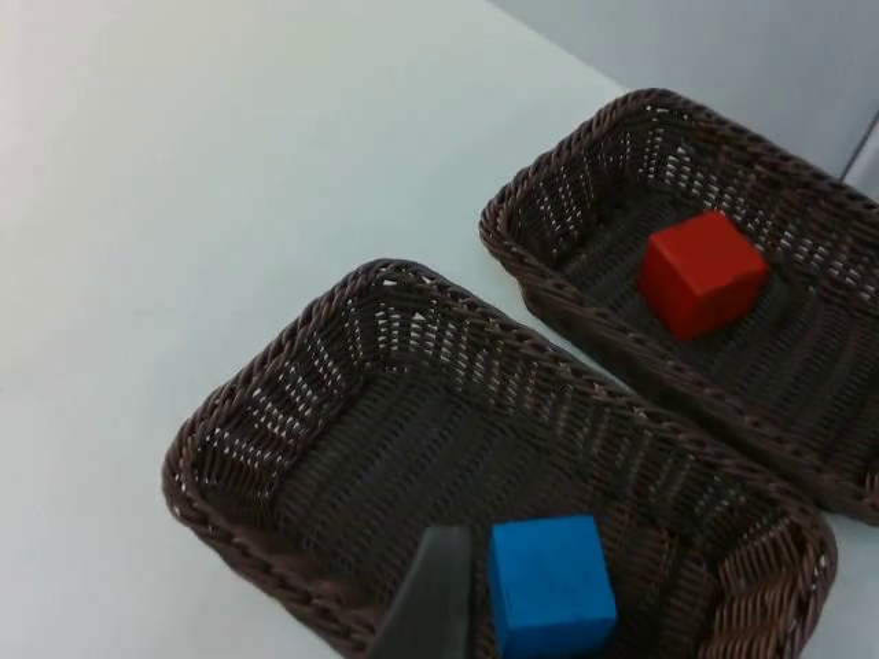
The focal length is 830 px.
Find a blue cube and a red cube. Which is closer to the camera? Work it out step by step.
Blue cube: pixel (550, 586), depth ≈ 37.7 cm
Red cube: pixel (701, 272), depth ≈ 47.7 cm
Compare the depths: 37.7 < 47.7
Closer to the camera: blue cube
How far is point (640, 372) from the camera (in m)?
0.456
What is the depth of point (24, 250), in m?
0.564
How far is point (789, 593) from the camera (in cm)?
38.3
